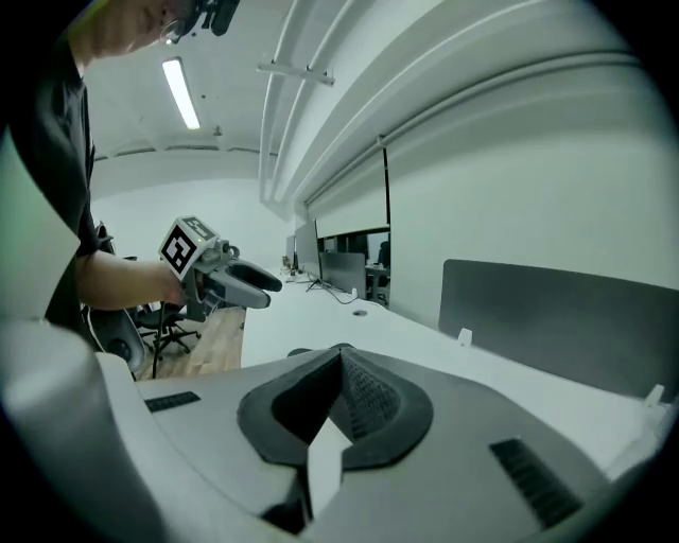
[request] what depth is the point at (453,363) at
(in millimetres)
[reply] About 332 millimetres
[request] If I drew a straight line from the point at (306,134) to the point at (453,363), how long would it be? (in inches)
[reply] About 76.8 inches
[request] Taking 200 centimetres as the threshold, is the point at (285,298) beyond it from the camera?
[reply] No
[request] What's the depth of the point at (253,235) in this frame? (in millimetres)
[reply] About 2836 millimetres
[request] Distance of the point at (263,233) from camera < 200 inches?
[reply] Yes
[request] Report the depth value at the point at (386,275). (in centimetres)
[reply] About 111.5 centimetres
